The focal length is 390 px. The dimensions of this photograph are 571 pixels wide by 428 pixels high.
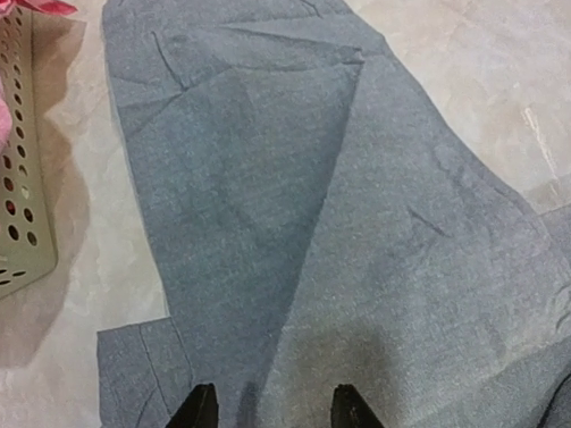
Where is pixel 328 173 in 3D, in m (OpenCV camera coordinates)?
(0.021, -0.020, 0.186)

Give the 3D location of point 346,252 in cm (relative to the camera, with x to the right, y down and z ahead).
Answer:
(2.8, 1.8, 17.5)

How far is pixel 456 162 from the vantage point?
179 millimetres

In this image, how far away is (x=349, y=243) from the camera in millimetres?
176

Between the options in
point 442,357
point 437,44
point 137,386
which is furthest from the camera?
point 437,44

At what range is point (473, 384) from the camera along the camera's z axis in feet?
0.483

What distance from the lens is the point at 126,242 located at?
198 millimetres

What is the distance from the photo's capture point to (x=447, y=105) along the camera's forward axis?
0.188m

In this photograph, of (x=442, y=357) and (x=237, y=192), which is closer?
(x=442, y=357)

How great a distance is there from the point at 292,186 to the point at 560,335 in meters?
0.152

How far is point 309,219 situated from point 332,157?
0.110ft

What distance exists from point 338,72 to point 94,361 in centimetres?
20.9

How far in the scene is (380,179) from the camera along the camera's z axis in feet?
0.595

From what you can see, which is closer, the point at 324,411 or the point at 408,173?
the point at 324,411

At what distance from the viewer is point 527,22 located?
194 mm

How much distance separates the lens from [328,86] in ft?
0.658

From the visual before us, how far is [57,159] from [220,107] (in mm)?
116

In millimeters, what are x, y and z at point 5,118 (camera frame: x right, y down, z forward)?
(-127, -43, 139)

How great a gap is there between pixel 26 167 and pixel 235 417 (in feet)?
0.613

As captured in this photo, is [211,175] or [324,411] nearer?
[324,411]

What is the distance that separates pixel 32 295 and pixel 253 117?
173 millimetres

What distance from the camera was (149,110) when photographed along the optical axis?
0.707 ft

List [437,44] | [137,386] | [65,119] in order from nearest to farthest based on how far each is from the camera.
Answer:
1. [137,386]
2. [437,44]
3. [65,119]
